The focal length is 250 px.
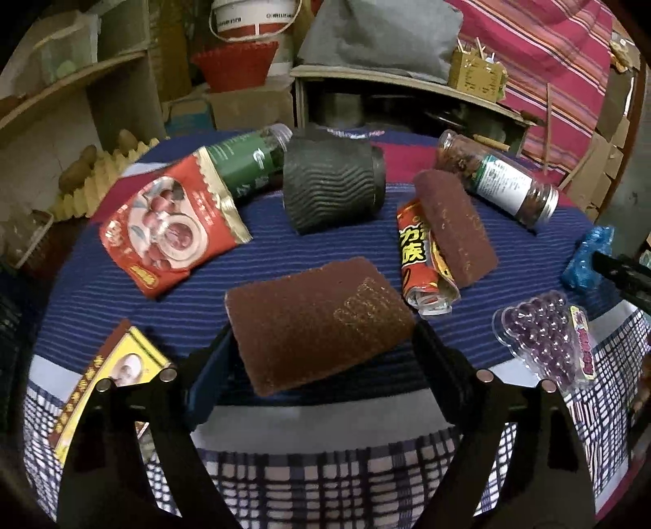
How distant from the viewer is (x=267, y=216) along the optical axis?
206 mm

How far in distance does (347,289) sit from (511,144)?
89.6cm

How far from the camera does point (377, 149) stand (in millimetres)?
179

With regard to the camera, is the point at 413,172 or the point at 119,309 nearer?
the point at 119,309

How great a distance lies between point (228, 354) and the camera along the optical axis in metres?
0.089

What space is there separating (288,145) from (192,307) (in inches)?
5.36

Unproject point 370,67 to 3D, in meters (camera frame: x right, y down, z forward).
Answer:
(0.137, -0.586, 0.595)

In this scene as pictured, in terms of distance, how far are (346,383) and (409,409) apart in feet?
0.123

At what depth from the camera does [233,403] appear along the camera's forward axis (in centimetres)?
11.0

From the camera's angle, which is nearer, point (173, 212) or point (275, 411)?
point (275, 411)

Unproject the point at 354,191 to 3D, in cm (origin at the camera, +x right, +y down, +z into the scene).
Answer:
(2.1, -4.9, 17.6)

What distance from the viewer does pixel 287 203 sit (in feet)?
0.586

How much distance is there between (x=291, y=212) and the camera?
182mm

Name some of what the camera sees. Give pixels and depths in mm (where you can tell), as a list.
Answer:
- purple blister tray (545,342)
- jar (501,183): 203 mm
- red wrapper (419,261): 154 mm
- red snack bag (171,228): 153 mm
- yellow packet (110,363)

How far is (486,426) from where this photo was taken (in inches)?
1.74

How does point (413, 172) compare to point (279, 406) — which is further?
point (413, 172)

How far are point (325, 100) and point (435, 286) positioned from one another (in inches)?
28.73

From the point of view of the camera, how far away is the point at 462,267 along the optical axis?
14.3 centimetres
